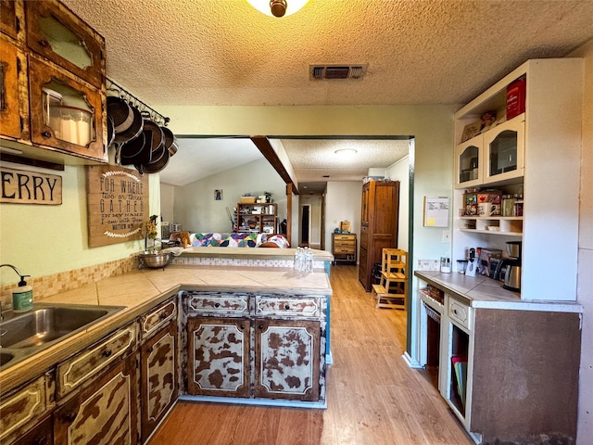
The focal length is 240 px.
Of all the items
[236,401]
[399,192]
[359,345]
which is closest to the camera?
[236,401]

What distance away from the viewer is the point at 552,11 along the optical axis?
1.15 meters

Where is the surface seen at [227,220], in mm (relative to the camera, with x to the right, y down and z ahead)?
(-2180, -73, 7707)

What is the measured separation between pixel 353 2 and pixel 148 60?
50.0 inches

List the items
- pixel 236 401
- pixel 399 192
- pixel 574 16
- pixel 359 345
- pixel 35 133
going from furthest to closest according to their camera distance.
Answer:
pixel 399 192 → pixel 359 345 → pixel 236 401 → pixel 574 16 → pixel 35 133

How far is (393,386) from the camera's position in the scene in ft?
6.27

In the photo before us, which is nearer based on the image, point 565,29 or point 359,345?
point 565,29

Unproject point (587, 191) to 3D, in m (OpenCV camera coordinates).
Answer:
(1.63, -0.17, 1.36)

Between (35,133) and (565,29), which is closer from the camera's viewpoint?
(35,133)

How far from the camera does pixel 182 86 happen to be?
185 cm

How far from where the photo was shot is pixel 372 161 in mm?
4363

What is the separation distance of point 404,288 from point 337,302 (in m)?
1.05

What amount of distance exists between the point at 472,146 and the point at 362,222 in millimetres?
2875

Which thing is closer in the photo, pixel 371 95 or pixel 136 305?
pixel 136 305

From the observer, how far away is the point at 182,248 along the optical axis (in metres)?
2.30

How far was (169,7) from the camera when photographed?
115 cm

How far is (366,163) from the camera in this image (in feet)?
14.8

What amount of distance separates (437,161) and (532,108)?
733 mm

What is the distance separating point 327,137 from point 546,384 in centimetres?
217

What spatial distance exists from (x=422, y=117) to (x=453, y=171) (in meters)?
0.54

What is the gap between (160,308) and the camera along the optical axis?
57.1 inches

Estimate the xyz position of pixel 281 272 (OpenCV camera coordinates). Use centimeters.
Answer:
(-13, 41, 203)

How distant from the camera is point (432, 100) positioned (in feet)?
6.63
